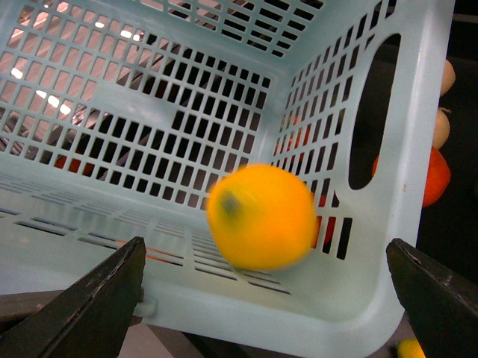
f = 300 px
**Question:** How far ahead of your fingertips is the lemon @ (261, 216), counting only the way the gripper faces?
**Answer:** 8.0 centimetres

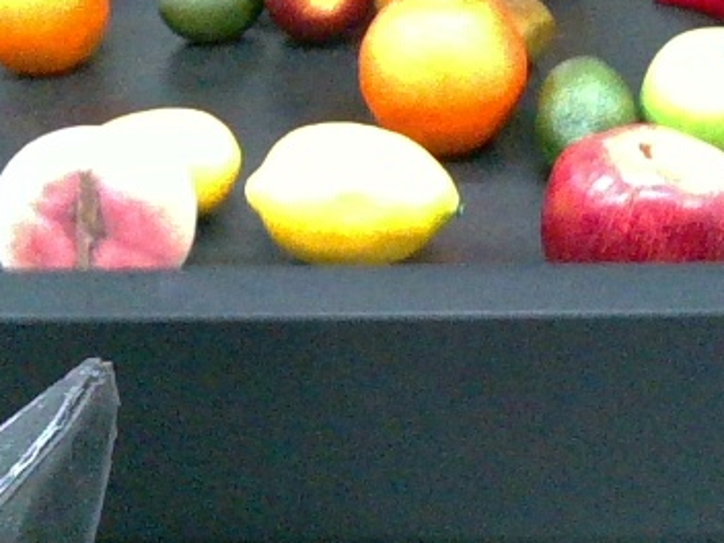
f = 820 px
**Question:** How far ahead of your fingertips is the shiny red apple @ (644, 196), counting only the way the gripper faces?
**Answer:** 18.8 centimetres

